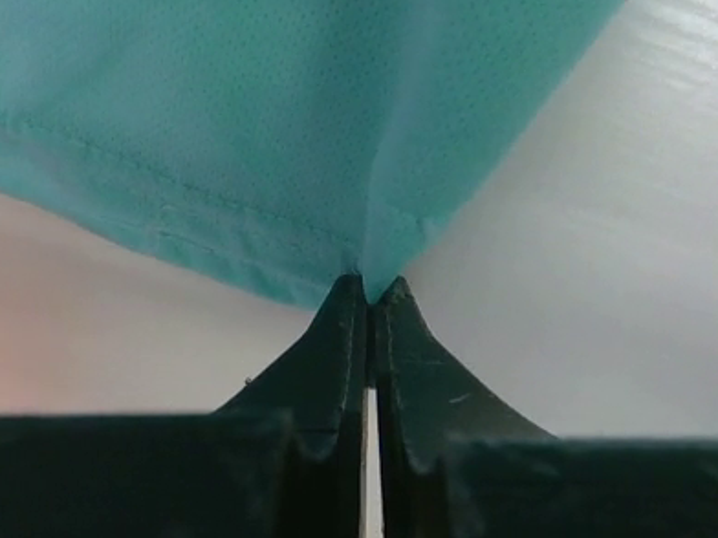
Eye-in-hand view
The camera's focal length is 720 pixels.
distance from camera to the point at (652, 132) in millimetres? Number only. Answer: 110
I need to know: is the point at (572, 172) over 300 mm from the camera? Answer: No
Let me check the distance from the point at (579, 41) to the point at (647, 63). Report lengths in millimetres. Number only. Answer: 10
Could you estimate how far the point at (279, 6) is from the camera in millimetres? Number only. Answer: 111
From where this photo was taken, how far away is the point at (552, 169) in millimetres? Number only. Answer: 120
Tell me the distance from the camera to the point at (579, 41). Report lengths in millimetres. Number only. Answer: 101
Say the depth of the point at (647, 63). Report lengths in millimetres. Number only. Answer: 101
